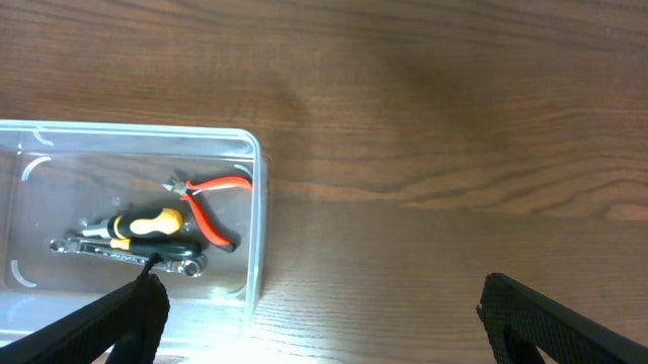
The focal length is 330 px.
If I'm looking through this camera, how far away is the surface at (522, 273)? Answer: Roughly 35.2 cm.
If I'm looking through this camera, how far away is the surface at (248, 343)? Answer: Roughly 35.4 cm.
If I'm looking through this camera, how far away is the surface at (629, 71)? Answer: Roughly 36.8 cm.
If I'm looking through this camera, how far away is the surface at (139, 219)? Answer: Roughly 34.8 cm.
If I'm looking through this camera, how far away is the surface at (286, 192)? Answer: Roughly 36.8 cm.
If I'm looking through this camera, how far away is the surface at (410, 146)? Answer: Roughly 36.8 cm.
